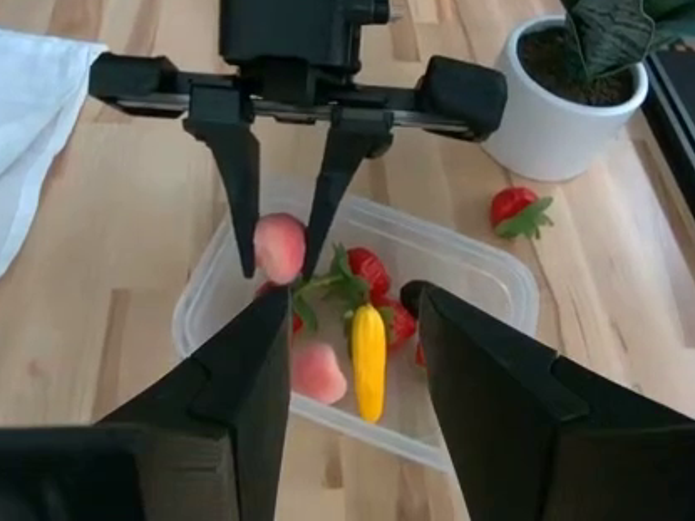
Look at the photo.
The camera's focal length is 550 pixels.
[request] Give your best guess for how wide the produce at <518, 218> is.
[reply] 1.3 inches
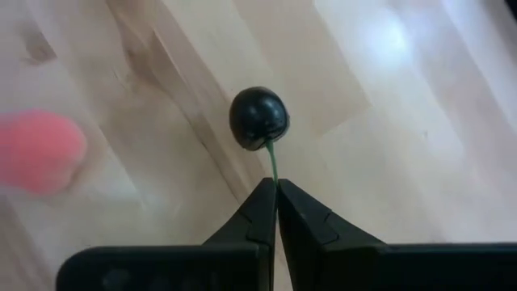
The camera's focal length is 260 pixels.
[request] Give your best guess for how wide the dark cherry is.
[reply] 1.1 inches
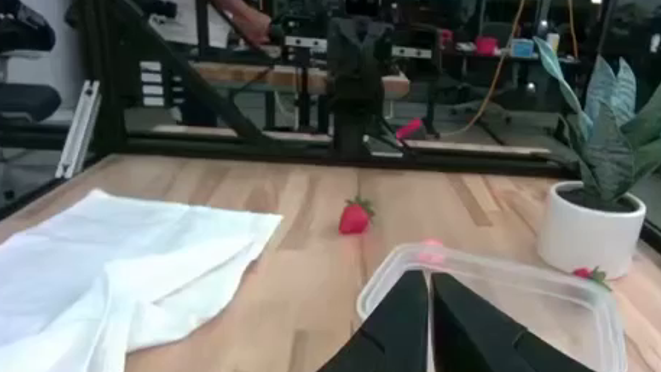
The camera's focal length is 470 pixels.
[request] Give your best guess for how wide the green leaf at <606, 154> is.
[reply] 1.7 inches
